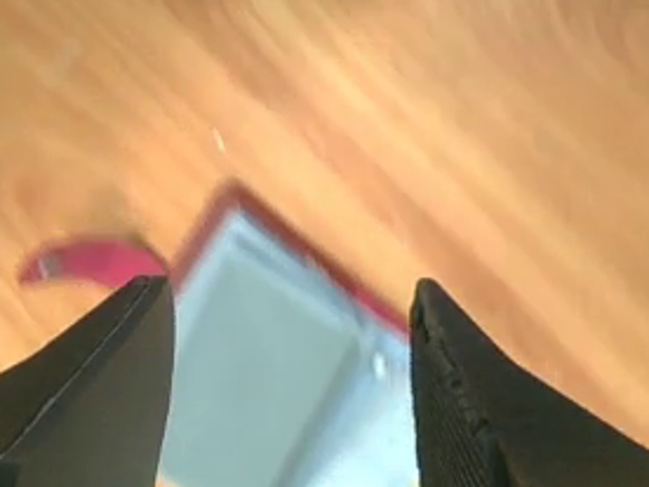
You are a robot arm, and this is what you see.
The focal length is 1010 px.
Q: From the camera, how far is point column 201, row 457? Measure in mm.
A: Around 356 millimeters.
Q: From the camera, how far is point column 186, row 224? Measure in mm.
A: Around 355 millimeters.
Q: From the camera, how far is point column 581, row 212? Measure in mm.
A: Around 297 millimeters.
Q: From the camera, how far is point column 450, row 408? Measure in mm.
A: Around 96 millimeters.
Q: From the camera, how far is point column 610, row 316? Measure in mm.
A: Around 300 millimeters.
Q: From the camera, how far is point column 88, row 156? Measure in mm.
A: Around 367 millimeters.
